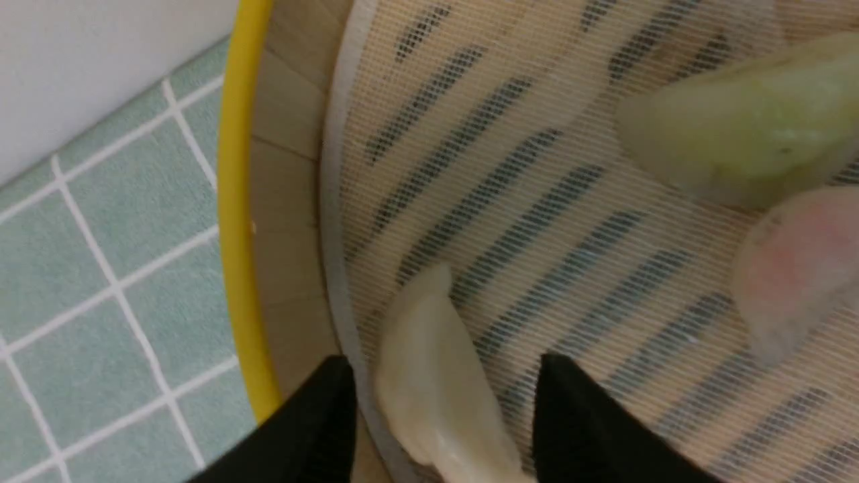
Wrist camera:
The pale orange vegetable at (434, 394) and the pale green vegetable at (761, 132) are 3.5 inches apart.
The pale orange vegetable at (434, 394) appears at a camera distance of 5.5 inches.
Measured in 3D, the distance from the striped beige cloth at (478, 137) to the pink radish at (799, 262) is 2.9 inches.
